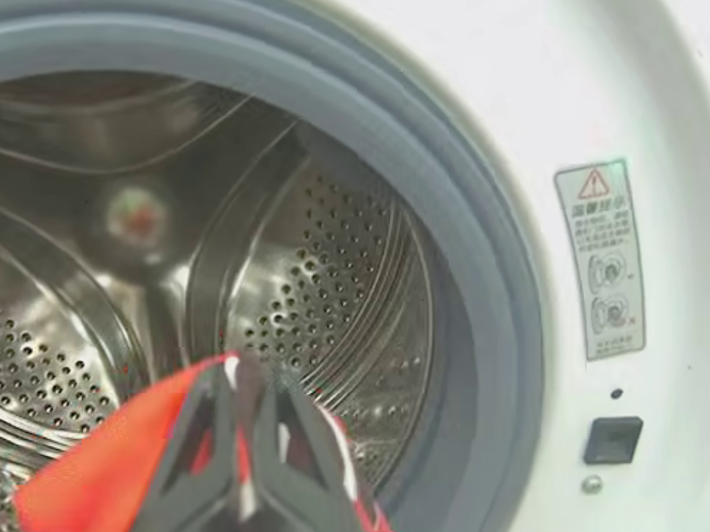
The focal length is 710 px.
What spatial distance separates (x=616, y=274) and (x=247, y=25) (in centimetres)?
16.7

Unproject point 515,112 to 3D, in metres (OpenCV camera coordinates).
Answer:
(0.053, -0.052, 0.256)

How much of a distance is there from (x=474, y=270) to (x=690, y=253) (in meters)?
0.085

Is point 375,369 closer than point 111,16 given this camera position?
No

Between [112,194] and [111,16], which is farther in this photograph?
[112,194]

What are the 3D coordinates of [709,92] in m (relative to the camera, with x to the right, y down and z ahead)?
(0.114, -0.056, 0.252)

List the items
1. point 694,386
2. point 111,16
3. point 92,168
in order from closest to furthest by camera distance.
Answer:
point 111,16 → point 694,386 → point 92,168

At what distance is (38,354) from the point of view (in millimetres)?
630

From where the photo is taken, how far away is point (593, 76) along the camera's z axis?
0.845 ft

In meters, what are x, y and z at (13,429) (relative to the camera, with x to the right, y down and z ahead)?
(-0.331, 0.157, 0.635)

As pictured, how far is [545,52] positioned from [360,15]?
6.4 cm

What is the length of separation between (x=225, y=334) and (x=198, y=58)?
1.534ft

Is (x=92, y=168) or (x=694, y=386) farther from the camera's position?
(x=92, y=168)

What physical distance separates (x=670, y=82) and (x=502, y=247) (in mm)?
76

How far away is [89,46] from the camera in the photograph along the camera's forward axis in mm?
214

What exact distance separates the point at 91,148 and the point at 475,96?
0.423 metres

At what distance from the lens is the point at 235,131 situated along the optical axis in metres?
0.613

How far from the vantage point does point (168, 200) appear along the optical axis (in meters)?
0.620

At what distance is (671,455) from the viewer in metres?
0.318

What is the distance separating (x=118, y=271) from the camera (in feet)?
2.044

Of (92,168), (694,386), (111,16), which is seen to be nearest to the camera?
(111,16)

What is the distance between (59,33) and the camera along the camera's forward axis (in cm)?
21.0

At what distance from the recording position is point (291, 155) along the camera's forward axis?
0.633 meters
